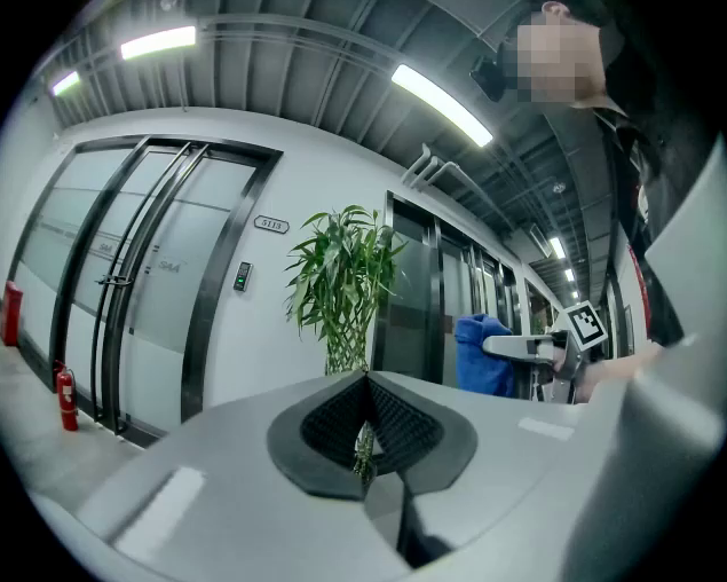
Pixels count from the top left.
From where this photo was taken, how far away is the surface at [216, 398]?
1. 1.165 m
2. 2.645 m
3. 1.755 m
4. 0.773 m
4.
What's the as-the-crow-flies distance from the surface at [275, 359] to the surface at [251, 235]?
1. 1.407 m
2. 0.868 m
2.
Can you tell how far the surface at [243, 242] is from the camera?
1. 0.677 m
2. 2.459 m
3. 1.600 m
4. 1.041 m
4.
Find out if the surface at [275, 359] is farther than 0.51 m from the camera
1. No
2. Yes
2.
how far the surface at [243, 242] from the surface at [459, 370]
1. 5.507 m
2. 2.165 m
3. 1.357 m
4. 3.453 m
3.
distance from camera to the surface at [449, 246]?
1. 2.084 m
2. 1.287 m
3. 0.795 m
1.
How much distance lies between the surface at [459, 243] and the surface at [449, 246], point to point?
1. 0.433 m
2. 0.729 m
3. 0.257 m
3.
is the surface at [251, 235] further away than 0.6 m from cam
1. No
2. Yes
2.
